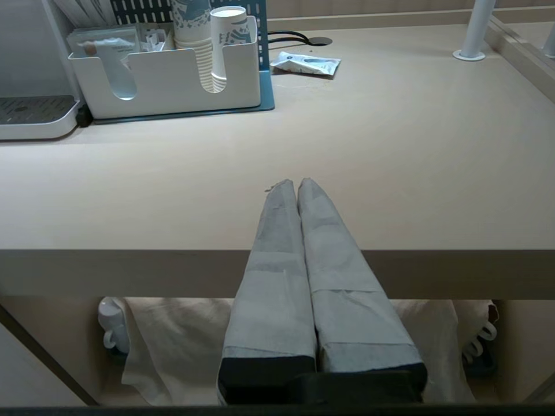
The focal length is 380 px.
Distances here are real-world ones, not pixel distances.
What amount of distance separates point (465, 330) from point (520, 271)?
349 mm

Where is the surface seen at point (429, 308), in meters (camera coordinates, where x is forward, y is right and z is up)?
(0.681, 0.270, -0.180)

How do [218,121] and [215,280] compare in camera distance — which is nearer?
[215,280]

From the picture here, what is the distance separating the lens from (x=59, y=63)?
59.9 cm

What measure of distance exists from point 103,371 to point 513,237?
0.79 m

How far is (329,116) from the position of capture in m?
0.60

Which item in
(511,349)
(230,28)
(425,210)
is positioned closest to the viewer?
(425,210)

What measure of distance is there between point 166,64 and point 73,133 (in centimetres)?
19.2

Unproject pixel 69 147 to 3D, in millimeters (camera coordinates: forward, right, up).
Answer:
(568, -321, 94)

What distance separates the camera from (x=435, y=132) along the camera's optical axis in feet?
1.81

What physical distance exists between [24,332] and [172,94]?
434 mm

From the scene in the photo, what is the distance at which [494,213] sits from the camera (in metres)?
0.43

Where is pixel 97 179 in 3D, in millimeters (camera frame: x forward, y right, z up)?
(504, -245, 39)

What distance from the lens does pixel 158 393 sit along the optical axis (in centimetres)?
77.0

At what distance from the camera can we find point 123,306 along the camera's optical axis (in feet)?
2.38

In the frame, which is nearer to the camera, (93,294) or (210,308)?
(93,294)

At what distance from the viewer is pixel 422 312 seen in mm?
685

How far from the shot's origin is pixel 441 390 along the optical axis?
0.72 meters

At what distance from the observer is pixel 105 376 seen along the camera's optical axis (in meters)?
0.78

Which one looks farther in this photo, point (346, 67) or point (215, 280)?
point (346, 67)

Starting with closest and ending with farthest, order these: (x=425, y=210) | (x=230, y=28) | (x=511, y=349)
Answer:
1. (x=425, y=210)
2. (x=230, y=28)
3. (x=511, y=349)

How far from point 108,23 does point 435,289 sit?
23.96 inches

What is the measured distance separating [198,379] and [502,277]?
0.61 meters
